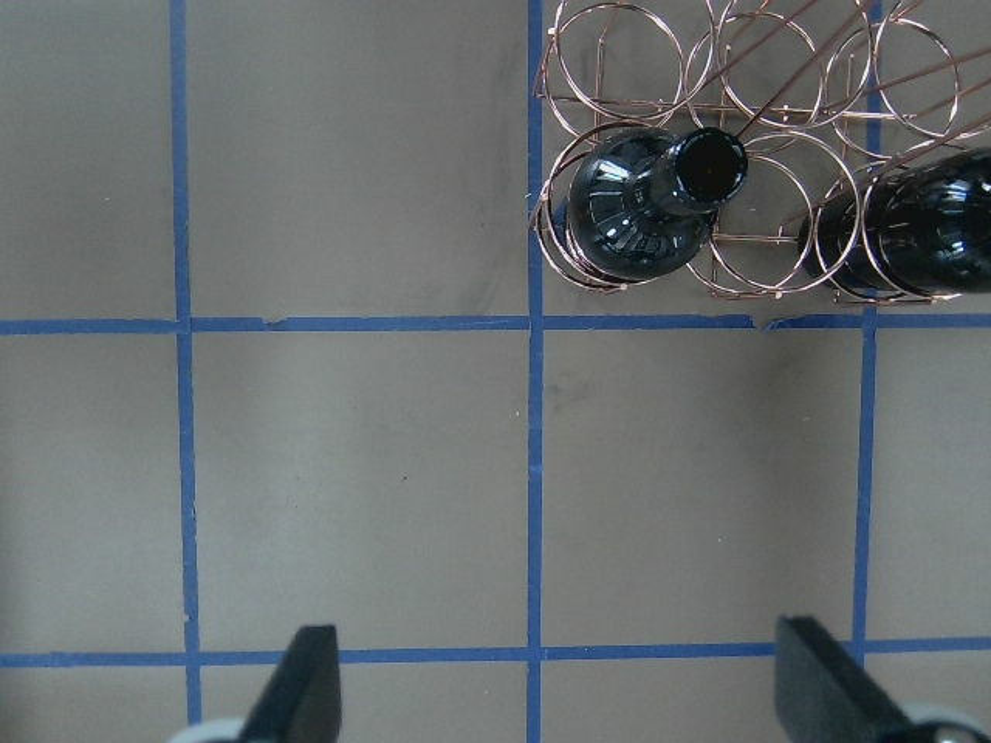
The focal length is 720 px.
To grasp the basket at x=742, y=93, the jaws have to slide right.
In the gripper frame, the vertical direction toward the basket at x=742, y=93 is up.
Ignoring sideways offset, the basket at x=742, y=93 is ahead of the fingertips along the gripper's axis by 0.358 m.
